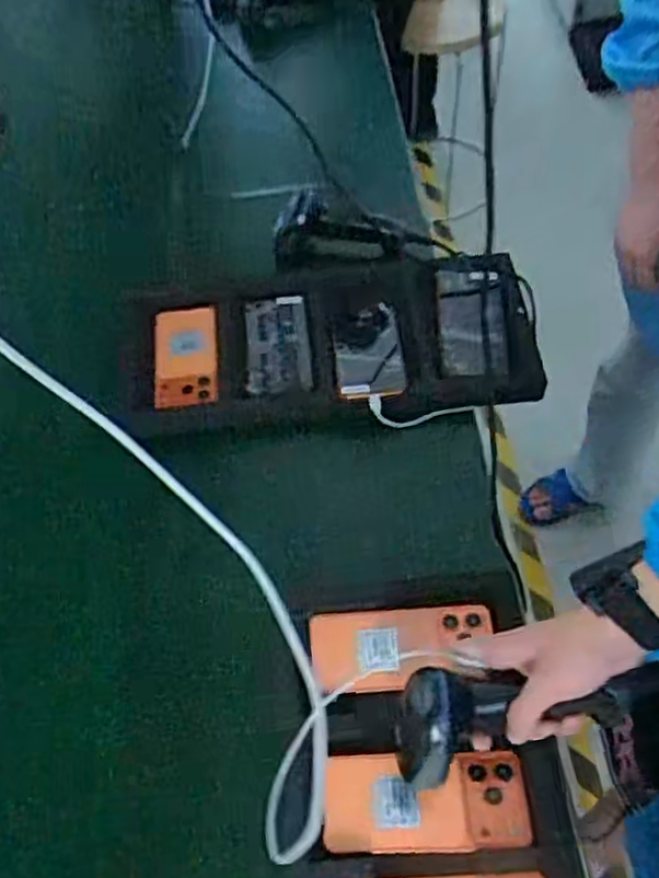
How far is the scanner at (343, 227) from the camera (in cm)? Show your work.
Edges: (272, 247), (398, 236)
True size across the view ≈ 15.8 cm
Apparent size = √((398 - 272)² + (247 - 236)²) = 126 px
Focal length ≈ 760 px
Depth = focal length · true size / apparent size = 760 · 15.8 / 126 = 95.3 cm
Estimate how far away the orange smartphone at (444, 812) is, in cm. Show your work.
Edges: (325, 806), (528, 802)
True size across the view ≈ 16.2 cm
Apparent size = √((528 - 325)² + (806 - 802)²) = 203 px
Depth = focal length · true size / apparent size = 760 · 16.2 / 203 = 60.7 cm
